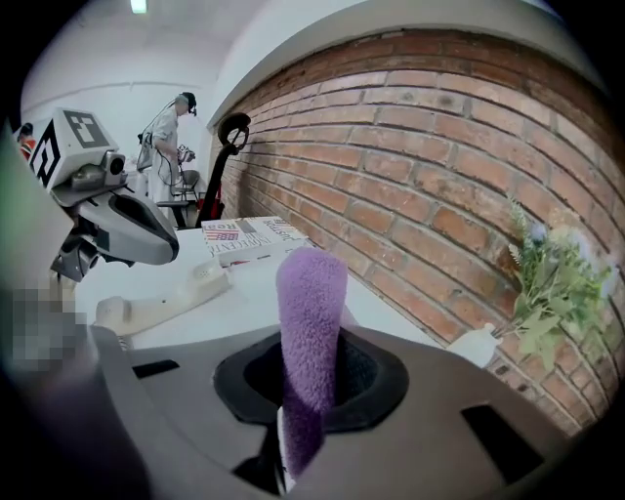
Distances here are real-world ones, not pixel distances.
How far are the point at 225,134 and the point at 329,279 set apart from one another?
73.7 cm

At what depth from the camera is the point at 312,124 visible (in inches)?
15.58

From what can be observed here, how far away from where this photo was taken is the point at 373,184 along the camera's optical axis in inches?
11.96

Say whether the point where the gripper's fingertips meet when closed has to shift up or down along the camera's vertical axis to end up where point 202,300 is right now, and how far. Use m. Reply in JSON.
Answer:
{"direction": "down", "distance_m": 0.023}

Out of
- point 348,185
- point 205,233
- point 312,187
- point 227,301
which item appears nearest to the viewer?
point 227,301

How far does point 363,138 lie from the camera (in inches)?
11.62

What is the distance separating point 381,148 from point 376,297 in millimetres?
342

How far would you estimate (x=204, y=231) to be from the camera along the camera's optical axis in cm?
30.7

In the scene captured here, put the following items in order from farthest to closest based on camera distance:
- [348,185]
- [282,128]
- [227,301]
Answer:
[282,128] → [348,185] → [227,301]

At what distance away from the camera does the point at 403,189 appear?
0.260 m

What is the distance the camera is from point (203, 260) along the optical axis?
0.898 ft

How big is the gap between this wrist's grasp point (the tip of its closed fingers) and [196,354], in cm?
16.9

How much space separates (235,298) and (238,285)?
0.102ft

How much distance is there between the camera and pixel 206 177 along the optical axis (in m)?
2.155

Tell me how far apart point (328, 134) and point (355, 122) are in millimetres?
90

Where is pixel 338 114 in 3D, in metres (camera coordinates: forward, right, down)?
(0.325, 0.066, -0.378)

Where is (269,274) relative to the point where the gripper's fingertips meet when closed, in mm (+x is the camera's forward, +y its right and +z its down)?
(194, -89, 1)

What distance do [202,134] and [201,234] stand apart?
112.14 inches

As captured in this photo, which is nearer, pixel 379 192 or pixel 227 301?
pixel 227 301

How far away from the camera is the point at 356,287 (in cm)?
34.2

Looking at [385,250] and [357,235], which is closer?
[385,250]

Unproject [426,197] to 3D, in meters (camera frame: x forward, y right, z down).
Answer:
(0.233, 0.212, -0.099)

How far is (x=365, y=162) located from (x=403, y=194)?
0.392ft

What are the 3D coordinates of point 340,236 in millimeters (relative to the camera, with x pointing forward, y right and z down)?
(391, 69, -34)

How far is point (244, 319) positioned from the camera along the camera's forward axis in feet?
0.648

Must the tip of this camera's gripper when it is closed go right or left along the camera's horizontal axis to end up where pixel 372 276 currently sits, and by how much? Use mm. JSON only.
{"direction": "right", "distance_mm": 147}

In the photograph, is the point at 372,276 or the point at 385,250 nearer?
the point at 385,250
